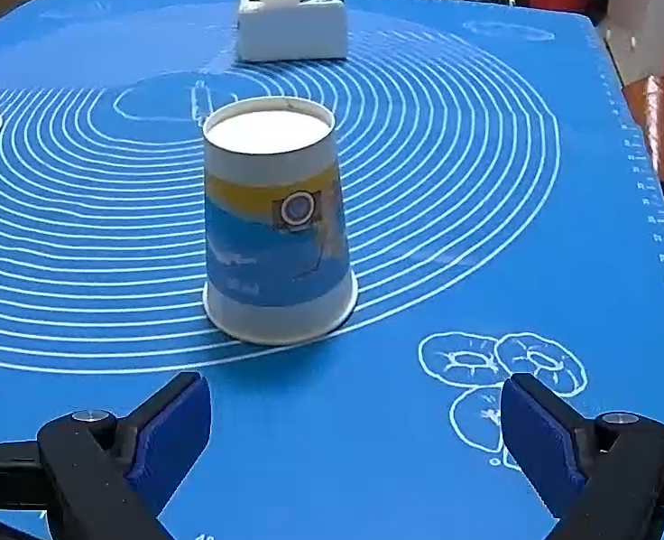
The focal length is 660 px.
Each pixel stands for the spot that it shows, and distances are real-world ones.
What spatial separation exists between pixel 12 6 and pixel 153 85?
92.2 cm

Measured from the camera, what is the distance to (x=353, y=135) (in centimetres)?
43.2

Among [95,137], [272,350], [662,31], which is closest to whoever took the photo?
[272,350]

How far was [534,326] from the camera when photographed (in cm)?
28.7

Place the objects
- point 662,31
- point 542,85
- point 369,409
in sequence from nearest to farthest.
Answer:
point 369,409 → point 542,85 → point 662,31

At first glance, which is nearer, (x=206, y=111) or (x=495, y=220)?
(x=495, y=220)

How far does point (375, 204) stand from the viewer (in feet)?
1.200

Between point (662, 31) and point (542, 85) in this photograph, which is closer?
point (542, 85)

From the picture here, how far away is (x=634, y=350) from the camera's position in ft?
0.889

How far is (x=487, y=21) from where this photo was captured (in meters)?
0.646

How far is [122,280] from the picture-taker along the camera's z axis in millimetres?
314

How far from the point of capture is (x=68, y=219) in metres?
0.355

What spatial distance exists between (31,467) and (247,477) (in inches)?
5.82

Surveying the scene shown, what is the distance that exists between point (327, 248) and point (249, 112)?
2.48 inches

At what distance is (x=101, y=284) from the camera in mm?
311

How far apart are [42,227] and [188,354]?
0.451 ft

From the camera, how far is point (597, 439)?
9.7cm

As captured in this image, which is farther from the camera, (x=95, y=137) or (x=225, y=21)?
(x=225, y=21)

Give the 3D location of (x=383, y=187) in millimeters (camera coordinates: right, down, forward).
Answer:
(29, -47, 380)

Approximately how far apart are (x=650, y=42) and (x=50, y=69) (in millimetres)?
1417

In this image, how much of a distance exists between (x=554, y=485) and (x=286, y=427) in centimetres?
15.1

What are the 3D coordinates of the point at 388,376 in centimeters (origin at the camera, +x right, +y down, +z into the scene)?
(2.2, 4.2, 26.5)

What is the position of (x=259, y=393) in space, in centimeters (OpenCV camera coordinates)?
(-2.8, 4.8, 25.8)
